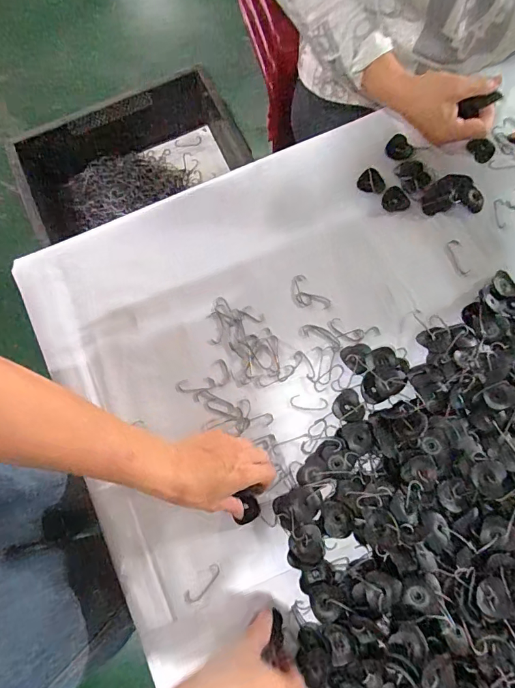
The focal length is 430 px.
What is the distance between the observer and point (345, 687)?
409mm

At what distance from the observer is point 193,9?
1.457 m

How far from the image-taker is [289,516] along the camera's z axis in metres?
0.459

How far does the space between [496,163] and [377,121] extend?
0.166 metres

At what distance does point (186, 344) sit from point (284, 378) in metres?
0.123

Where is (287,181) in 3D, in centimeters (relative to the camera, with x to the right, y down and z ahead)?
(3.9, -21.4, 56.6)

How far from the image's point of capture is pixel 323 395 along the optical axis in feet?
1.626

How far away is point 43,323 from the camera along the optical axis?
53.6 centimetres

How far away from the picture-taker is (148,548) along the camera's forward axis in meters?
0.460

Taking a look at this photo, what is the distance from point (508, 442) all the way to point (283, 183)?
0.405m

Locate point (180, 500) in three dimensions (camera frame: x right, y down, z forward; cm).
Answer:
(-6.8, 13.8, 38.1)

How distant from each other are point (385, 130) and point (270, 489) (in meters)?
0.484

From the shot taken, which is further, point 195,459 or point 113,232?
point 113,232

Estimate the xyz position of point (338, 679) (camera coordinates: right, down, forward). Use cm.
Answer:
(7.7, 32.1, 41.2)

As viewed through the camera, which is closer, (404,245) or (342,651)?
(342,651)

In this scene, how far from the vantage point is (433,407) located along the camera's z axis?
0.467 metres

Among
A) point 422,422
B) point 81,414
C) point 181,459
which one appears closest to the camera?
point 81,414

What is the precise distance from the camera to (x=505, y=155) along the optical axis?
574 millimetres

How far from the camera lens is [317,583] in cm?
44.7

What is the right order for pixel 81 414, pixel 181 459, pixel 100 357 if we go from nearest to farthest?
pixel 81 414, pixel 181 459, pixel 100 357

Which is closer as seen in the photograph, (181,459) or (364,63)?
(181,459)

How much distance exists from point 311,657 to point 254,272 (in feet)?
1.357

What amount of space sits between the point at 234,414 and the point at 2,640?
11.07 inches
